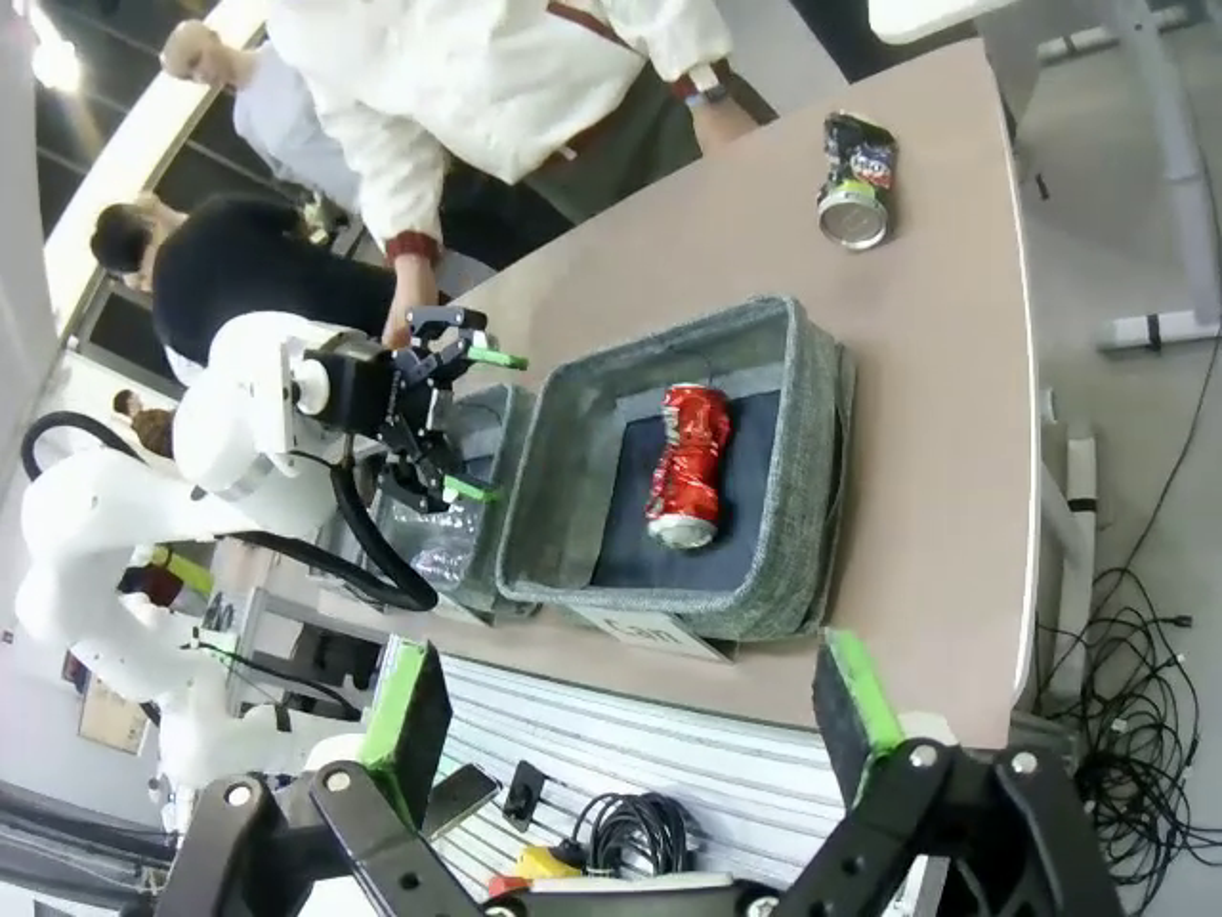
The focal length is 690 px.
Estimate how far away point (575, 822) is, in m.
0.72
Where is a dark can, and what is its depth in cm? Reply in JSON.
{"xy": [858, 180], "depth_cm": 50.0}
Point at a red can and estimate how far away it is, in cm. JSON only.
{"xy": [686, 465], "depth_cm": 51.5}
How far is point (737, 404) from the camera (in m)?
0.56
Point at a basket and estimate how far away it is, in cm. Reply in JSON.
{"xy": [814, 461], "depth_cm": 42.0}
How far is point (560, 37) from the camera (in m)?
0.75
